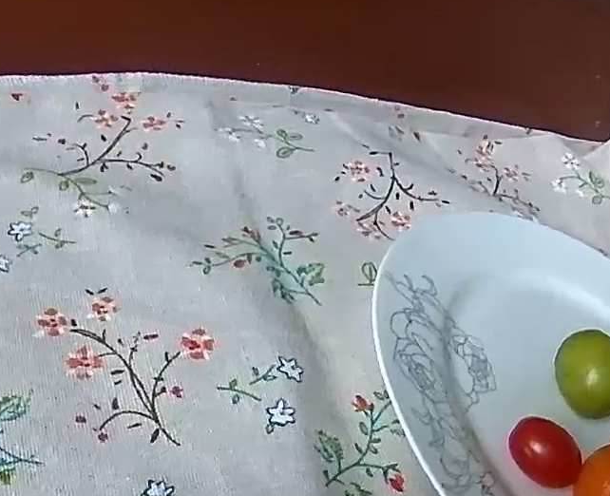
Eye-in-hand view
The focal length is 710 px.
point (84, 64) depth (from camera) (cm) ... 30.0
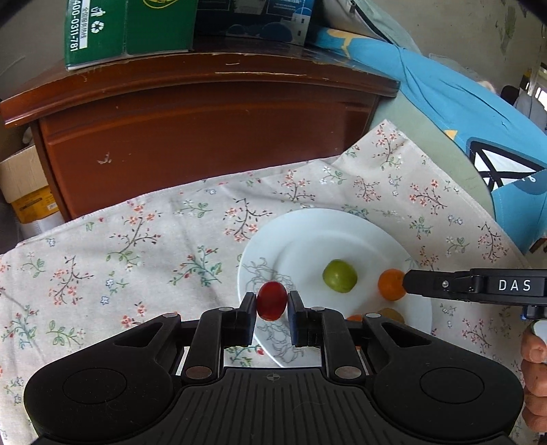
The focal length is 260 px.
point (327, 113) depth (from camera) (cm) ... 30.9
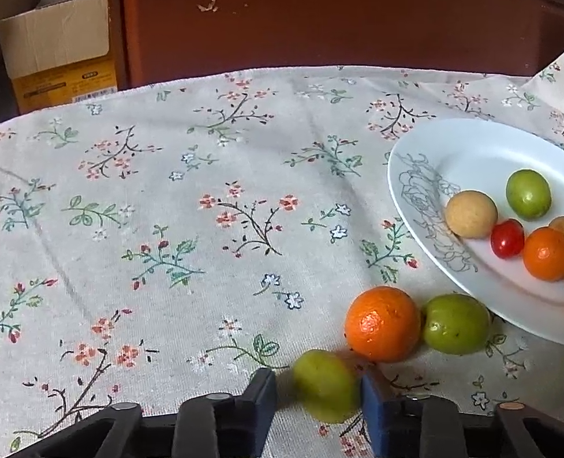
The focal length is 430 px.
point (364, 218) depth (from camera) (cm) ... 23.8
